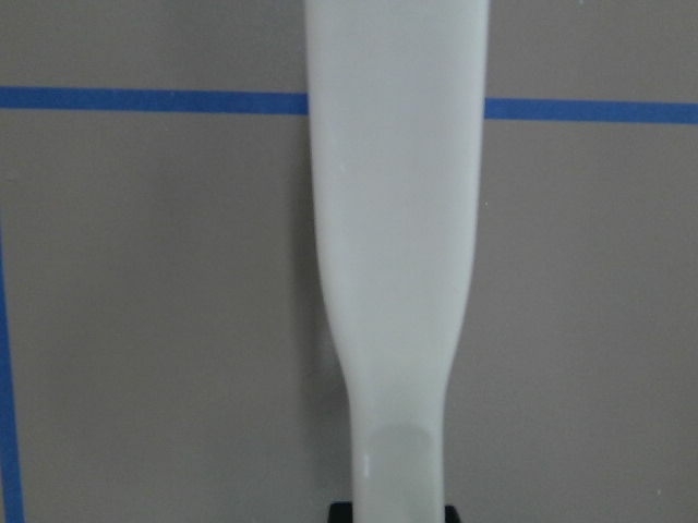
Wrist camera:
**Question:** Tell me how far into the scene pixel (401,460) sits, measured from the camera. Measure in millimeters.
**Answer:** 166

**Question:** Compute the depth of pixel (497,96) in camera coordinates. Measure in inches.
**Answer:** 9.6

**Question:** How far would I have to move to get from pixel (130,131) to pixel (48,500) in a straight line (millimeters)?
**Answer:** 201

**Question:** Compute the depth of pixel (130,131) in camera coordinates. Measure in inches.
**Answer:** 9.5

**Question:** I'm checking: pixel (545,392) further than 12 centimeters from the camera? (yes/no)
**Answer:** yes

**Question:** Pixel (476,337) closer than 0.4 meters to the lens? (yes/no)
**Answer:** yes

